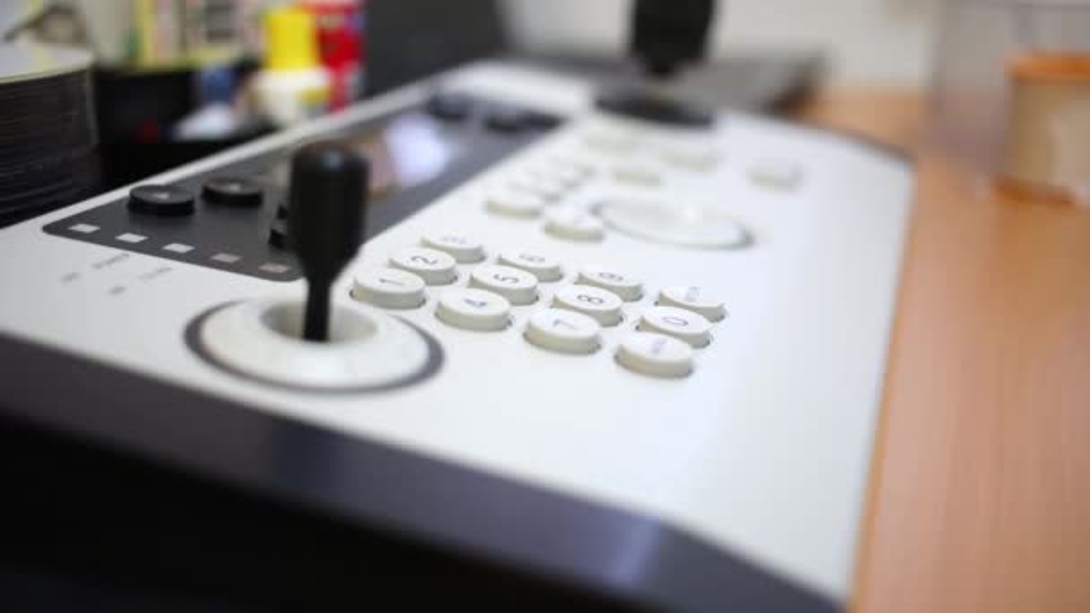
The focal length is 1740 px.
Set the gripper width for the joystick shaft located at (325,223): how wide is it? Roughly 0.6 in
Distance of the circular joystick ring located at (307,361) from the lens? Roughly 13.1 in
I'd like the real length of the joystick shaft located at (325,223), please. Roughly 1.5 in
